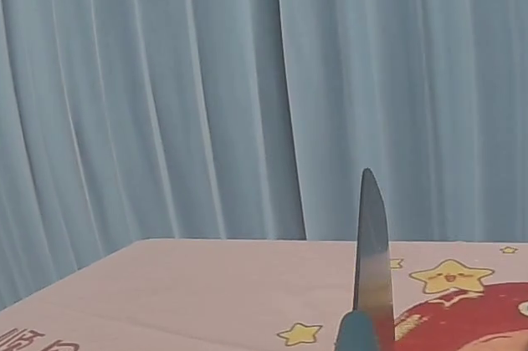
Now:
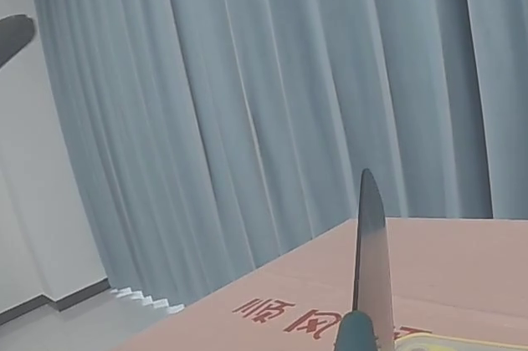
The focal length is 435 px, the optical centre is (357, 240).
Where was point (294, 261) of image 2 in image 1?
[65, 287]
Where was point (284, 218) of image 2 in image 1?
[107, 237]
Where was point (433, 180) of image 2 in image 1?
[248, 198]
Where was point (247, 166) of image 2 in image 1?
[71, 181]
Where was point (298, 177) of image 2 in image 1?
[120, 193]
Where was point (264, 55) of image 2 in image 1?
[88, 65]
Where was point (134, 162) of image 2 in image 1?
out of view
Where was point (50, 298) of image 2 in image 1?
out of view
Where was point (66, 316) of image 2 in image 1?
out of view
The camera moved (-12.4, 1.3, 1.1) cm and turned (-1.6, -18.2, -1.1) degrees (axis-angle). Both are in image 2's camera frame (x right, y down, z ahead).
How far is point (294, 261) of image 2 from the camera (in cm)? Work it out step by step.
Match in image 1: (65, 287)
Lens distortion: too large to triangulate
Depth by eye ≈ 60.5 cm
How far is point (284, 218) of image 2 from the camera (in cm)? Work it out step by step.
Match in image 1: (107, 237)
Lens distortion: too large to triangulate
Depth by eye ≈ 163.6 cm
